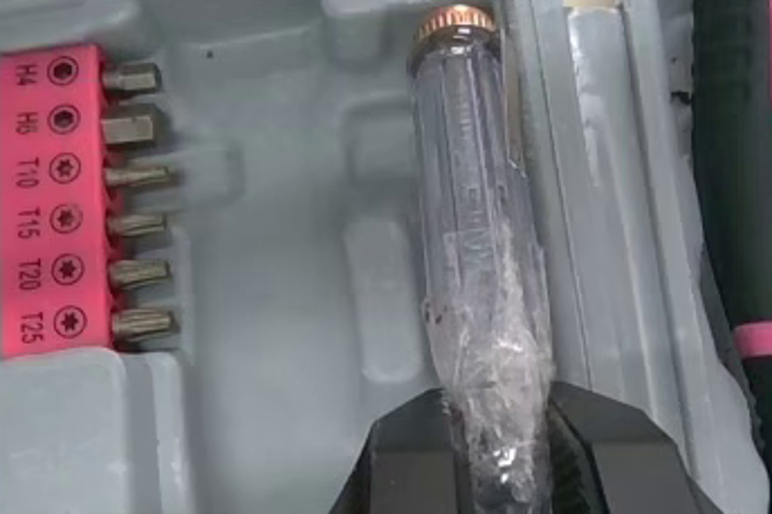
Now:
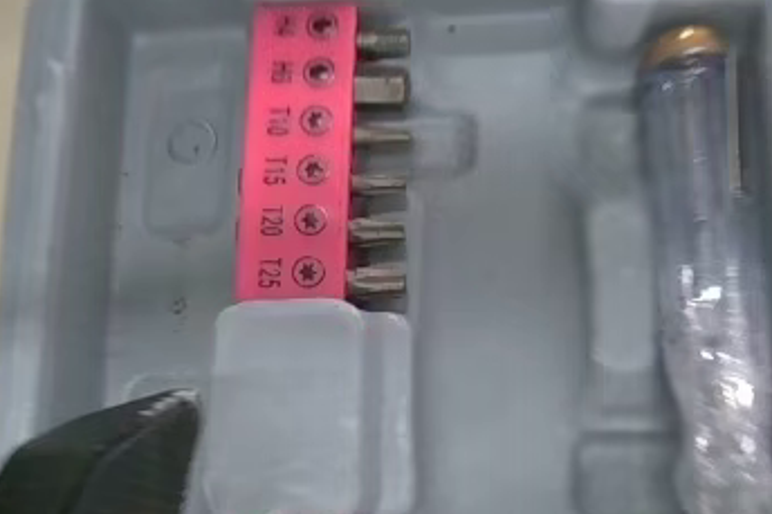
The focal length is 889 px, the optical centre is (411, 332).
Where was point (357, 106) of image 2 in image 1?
[111, 148]
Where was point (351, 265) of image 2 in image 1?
[115, 309]
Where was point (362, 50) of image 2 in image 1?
[110, 90]
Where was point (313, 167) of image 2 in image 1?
[65, 215]
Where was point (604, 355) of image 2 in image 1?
[373, 370]
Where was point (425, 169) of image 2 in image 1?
[195, 200]
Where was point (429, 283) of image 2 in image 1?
[206, 316]
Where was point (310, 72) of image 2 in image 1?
[55, 120]
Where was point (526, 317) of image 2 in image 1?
[296, 340]
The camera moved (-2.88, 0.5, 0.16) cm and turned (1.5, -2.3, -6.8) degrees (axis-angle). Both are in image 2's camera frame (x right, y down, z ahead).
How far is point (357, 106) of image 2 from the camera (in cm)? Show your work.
Same point in image 1: (111, 148)
Lens distortion: small
Corrected for the turn = (111, 148) rotated by (-1.5, 2.3, 6.8) degrees = (174, 143)
Parallax in x = 174 - 357 = -183 px
Pixels from centre = 174 - 411 = -237 px
Depth = (focal length * move right - pixels from centre * move ahead) / parallax = (889 * (-2.88) - (-237) * 0.16) / (-183) = (-2560.32 - (-37.92)) / (-183) = -2522.4 / (-183) = 13.8 cm
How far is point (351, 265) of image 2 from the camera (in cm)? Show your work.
Same point in image 1: (115, 309)
Lens distortion: small
Corrected for the turn = (115, 309) rotated by (-1.5, 2.3, 6.8) degrees = (158, 300)
Parallax in x = 158 - 351 = -193 px
Pixels from centre = 158 - 411 = -253 px
Depth = (focal length * move right - pixels from centre * move ahead) / parallax = (889 * (-2.88) - (-253) * 0.16) / (-193) = (-2560.32 - (-40.48)) / (-193) = -2519.84 / (-193) = 13.1 cm
